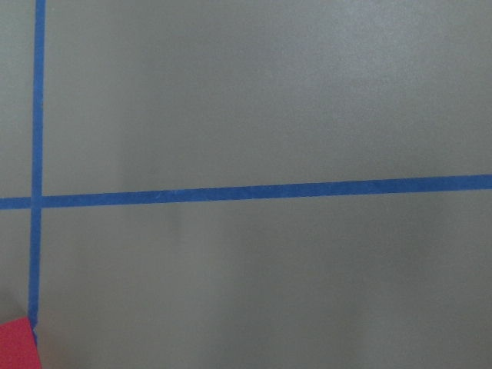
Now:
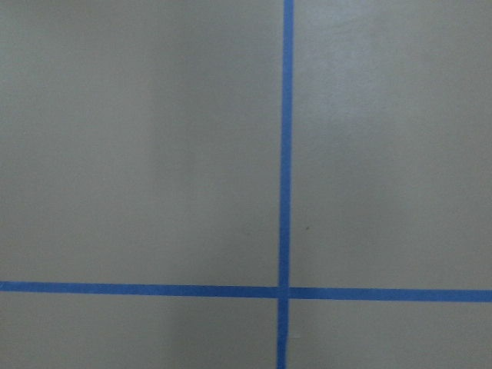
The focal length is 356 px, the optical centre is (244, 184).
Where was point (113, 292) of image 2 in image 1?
[307, 197]
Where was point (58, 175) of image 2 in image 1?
[216, 56]
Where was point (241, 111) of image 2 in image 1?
out of view
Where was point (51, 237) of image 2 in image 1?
[215, 134]
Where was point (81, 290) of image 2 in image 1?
[263, 197]
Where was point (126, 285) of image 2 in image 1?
[325, 187]
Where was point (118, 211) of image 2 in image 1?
[304, 94]
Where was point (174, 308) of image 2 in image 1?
[396, 212]
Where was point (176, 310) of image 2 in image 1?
[399, 213]
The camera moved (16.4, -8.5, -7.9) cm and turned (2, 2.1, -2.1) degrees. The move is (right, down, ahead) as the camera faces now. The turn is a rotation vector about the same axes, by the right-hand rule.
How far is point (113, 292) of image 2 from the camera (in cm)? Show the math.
Match in image 1: (307, 197)
Lens distortion: small
Corrected for the turn = (307, 197) rotated by (-2, -2.1, 2.1) degrees = (293, 211)
Disparity in x = 293 − 113 = 180 px
Pixels from centre = 293 − 244 = 49 px
Depth = (focal length × move right − pixels from centre × move ahead) / disparity = (356 × 16.4 − 49 × (-7.9)) / 180 = (5838.4 − (-387.1)) / 180 = 6225.5 / 180 = 34.6 cm
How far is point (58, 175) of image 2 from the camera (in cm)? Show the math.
Match in image 1: (216, 56)
Lens distortion: small
Corrected for the turn = (216, 56) rotated by (-2, -2.1, 2.1) degrees = (208, 68)
Disparity in x = 208 − 58 = 150 px
Pixels from centre = 208 − 244 = -36 px
Depth = (focal length × move right − pixels from centre × move ahead) / disparity = (356 × 16.4 − (-36) × (-7.9)) / 150 = (5838.4 − 284.4) / 150 = 5554 / 150 = 37.0 cm
